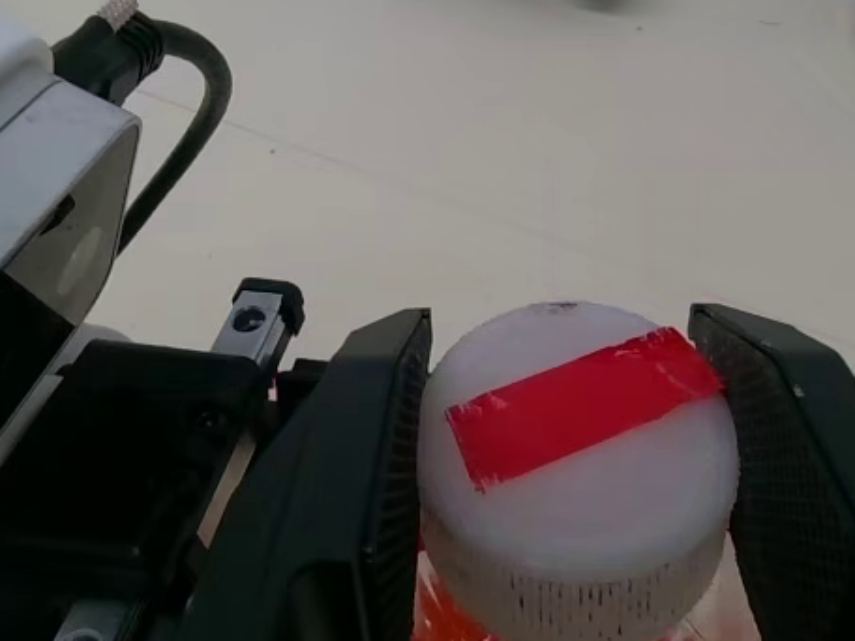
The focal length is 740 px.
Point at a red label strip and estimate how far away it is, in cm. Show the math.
Pixel: (585, 402)
Endpoints: (461, 451), (698, 353)
Size in pixels = √((698 - 461)² + (451 - 353)²) = 256 px
Physical size ≈ 3.0 cm
Distance from the camera = focal length × physical size / size in pixels = 740 × 3.0 / 256 = 8.7 cm
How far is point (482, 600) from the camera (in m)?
0.079
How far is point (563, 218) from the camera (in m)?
0.380
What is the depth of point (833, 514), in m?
0.062
